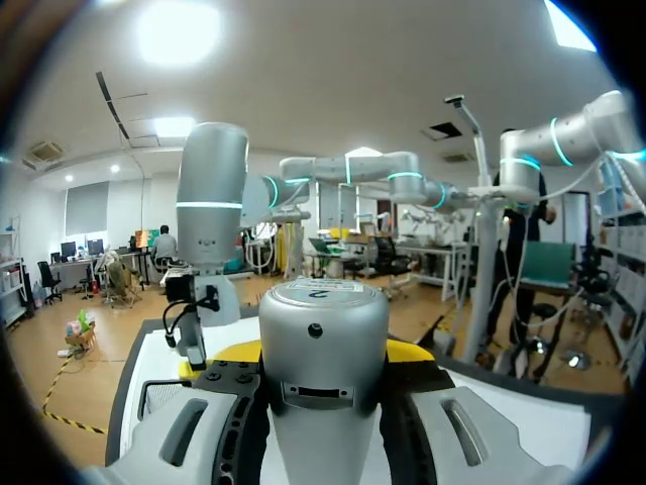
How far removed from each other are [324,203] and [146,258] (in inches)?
174.22

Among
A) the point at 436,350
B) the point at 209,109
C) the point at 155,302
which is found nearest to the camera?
the point at 436,350

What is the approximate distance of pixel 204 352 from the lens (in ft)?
0.818

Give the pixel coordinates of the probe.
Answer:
[323, 333]

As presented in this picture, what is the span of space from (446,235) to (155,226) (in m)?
5.595

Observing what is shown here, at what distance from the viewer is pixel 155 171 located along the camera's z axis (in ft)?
10.830

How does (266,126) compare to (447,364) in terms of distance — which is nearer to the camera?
(447,364)

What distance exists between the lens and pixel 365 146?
3671 mm

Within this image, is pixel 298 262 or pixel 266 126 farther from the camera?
pixel 266 126

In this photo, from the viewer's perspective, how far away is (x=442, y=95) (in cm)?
175.9

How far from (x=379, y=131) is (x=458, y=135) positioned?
4.532 ft

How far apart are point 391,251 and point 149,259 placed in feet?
15.724

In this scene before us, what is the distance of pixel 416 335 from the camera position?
1.851 meters

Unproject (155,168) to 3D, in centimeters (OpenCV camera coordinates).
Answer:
(-360.9, -171.7, 314.4)

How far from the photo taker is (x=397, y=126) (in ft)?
9.176

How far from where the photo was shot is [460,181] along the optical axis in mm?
3971

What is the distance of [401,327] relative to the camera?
2064mm

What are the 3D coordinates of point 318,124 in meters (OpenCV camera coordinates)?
(-0.152, -1.927, 2.886)
